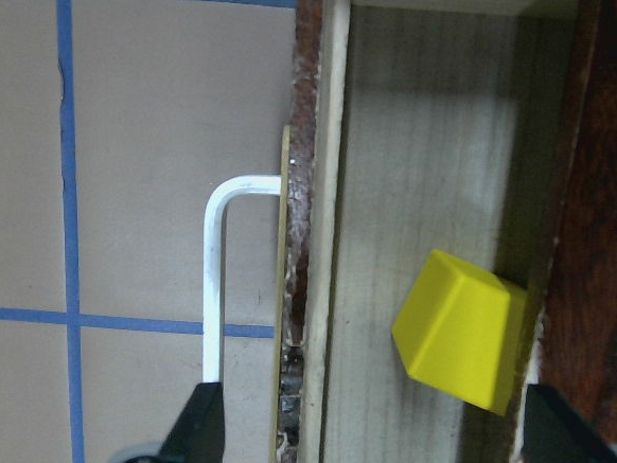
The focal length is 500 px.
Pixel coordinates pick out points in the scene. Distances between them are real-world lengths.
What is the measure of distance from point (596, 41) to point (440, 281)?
4.22 inches

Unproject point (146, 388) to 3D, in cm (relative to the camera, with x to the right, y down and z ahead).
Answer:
(-12.9, 12.6, 40.1)

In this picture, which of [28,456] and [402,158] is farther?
[28,456]

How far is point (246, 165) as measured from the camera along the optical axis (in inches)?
14.27

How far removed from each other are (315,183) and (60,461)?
385mm

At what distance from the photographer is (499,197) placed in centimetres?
23.2

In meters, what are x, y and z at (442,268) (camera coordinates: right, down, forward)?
(0.059, 0.016, 0.214)

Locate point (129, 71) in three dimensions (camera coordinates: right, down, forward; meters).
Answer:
(-0.124, -0.111, 0.349)

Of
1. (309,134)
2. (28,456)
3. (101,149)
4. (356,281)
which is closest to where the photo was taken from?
(309,134)

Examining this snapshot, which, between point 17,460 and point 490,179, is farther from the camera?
point 17,460

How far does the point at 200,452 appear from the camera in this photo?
0.382 ft

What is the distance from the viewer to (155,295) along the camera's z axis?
38.5 centimetres

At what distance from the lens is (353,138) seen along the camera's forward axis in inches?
8.94

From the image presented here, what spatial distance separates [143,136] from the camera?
0.359 meters

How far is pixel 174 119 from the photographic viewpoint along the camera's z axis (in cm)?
35.6

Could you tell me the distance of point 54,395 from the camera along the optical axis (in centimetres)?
40.5

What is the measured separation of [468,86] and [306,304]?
0.126 m

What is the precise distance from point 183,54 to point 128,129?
6.6 centimetres

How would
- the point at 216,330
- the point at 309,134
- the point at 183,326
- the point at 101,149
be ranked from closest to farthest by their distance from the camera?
the point at 309,134 → the point at 216,330 → the point at 101,149 → the point at 183,326

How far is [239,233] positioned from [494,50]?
221mm

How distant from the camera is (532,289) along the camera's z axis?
16.5 centimetres

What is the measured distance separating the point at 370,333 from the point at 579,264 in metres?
0.117
